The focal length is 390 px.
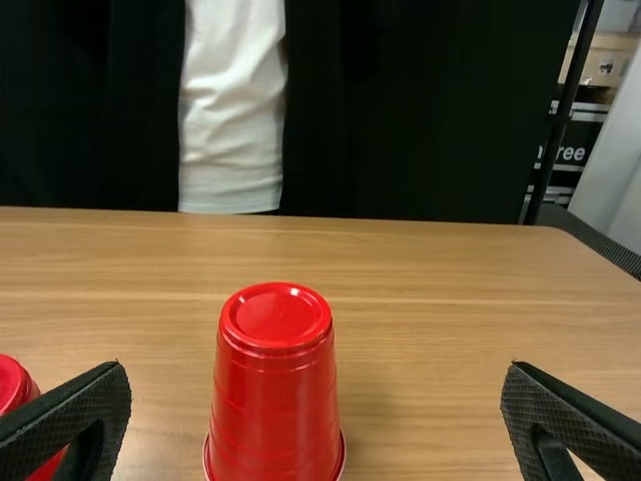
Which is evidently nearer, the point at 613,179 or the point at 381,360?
the point at 381,360

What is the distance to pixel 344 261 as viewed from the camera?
510 mm

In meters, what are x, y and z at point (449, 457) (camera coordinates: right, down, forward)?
(0.093, 0.149, 0.266)

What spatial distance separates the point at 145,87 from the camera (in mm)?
554

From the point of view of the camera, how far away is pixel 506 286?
1.552 feet

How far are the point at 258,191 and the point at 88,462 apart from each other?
1.903 ft

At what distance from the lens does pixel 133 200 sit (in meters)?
0.623

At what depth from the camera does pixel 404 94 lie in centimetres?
70.5

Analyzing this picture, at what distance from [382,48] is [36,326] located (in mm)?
639

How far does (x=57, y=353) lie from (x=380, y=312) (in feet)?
0.998

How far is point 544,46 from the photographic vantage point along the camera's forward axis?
72.5 cm

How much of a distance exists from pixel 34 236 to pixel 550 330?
0.643m

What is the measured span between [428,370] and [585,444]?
291 mm

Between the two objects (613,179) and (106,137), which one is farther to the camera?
(613,179)

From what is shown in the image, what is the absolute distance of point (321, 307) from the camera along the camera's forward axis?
0.728ft

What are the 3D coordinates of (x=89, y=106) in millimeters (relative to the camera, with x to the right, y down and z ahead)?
(-330, -200, 566)

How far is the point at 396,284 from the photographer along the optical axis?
46.5 cm

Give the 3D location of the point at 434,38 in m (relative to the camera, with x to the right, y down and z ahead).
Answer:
(0.211, -0.359, 0.679)

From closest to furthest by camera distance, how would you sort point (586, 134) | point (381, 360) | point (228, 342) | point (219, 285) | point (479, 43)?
point (228, 342), point (381, 360), point (219, 285), point (479, 43), point (586, 134)

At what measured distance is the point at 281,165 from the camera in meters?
0.650

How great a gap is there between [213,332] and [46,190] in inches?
17.33

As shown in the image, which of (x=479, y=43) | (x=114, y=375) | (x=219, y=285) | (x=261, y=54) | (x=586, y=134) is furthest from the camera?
(x=586, y=134)
